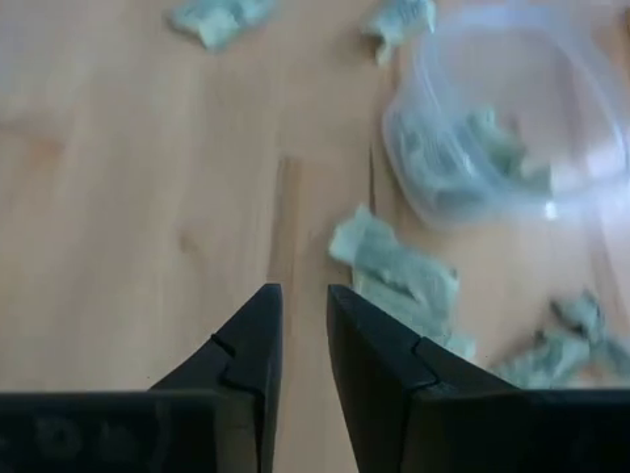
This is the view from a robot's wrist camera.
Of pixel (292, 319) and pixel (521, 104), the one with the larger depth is pixel (521, 104).
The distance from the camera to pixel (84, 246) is 15 cm.
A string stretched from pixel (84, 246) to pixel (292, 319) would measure 8 cm.
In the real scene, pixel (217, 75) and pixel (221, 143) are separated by 4 cm, point to point.
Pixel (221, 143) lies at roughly 18 cm from the camera.
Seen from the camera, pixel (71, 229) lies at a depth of 15 cm.
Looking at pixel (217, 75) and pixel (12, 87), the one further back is pixel (217, 75).
